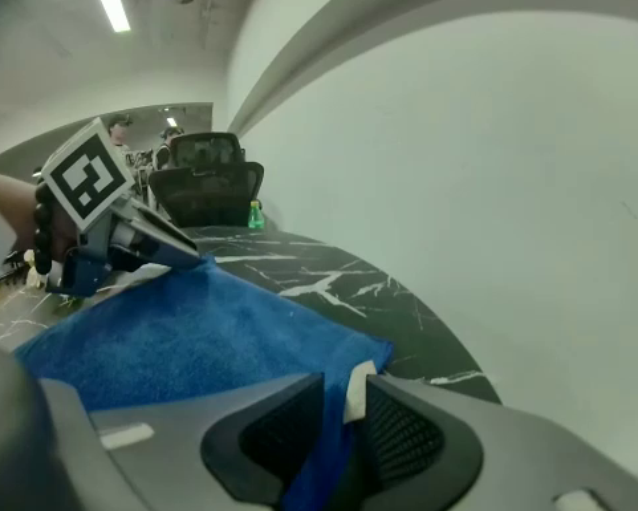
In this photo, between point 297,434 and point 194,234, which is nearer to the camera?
point 297,434

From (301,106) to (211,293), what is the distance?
116.1 centimetres

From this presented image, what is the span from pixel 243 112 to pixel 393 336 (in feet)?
7.73

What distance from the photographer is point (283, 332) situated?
0.14m

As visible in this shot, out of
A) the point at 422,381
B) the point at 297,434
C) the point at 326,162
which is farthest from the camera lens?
the point at 326,162

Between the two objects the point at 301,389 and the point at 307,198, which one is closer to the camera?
the point at 301,389

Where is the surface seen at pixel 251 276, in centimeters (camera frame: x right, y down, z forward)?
(-8.7, 2.6, 25.3)

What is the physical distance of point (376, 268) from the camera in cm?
28.0

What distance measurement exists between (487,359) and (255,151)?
87.33 inches

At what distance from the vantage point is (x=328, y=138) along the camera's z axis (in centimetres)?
81.0

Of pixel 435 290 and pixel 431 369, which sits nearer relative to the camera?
pixel 431 369

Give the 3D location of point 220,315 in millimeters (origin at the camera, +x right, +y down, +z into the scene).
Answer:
(-84, 49, 159)

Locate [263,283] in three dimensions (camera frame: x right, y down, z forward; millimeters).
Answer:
(-67, 32, 236)

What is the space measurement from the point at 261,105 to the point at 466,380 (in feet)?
6.91

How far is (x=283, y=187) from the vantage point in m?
1.31

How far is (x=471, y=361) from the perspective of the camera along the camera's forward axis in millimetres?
120

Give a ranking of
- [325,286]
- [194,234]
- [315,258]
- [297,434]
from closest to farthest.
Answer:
[297,434] → [325,286] → [315,258] → [194,234]

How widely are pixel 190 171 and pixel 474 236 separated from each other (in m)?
1.01

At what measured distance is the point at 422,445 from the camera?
0.04 meters

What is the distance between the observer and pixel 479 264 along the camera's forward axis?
1.181ft

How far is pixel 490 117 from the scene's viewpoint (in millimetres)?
291

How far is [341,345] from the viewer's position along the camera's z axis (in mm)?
127

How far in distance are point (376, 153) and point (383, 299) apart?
553mm
